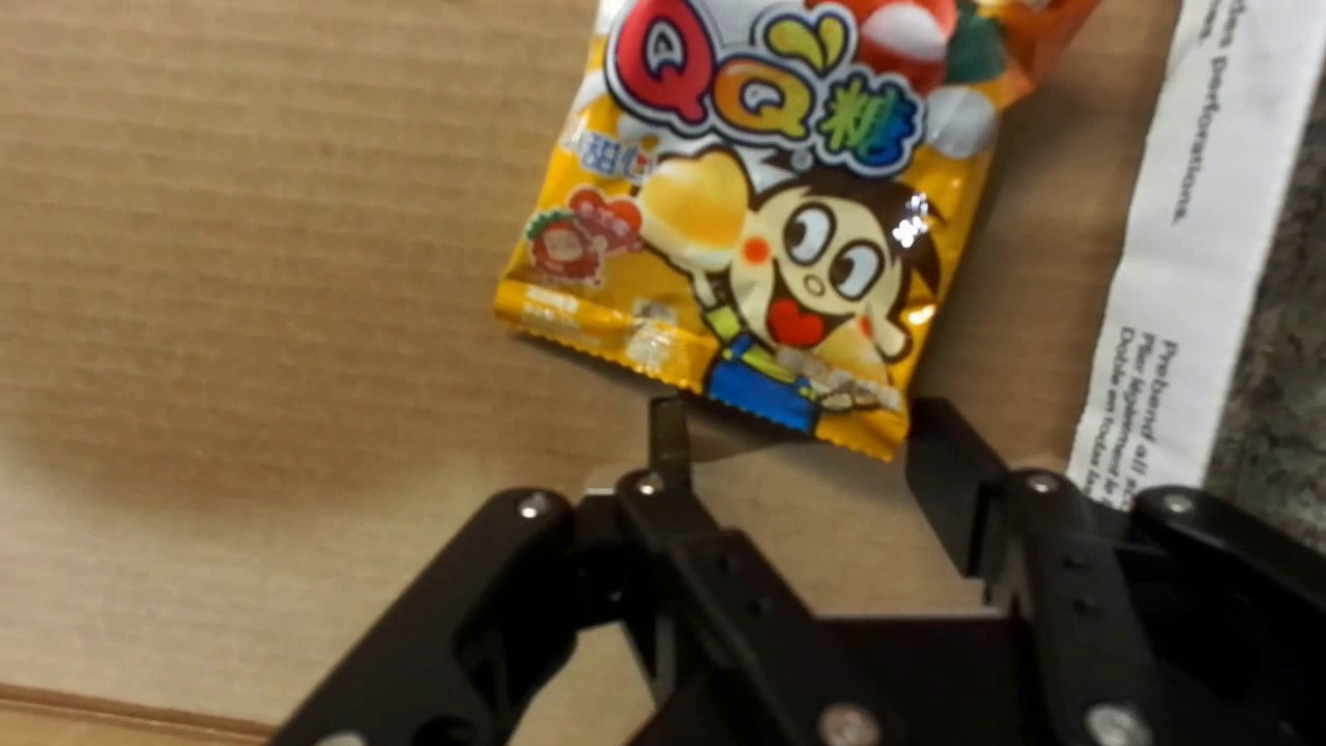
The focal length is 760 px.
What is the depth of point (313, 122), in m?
0.17
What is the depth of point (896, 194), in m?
0.14
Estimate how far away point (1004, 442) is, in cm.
17.3
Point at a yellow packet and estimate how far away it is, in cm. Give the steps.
Pixel: (748, 229)
Edge pixels: (582, 83), (970, 224)
Size in the image = √((970 - 582)² + (224 - 83)²) = 413 px
Physical size ≈ 8.0 cm
Distance = focal length × physical size / size in the image = 760 × 8.0 / 413 = 14.7 cm
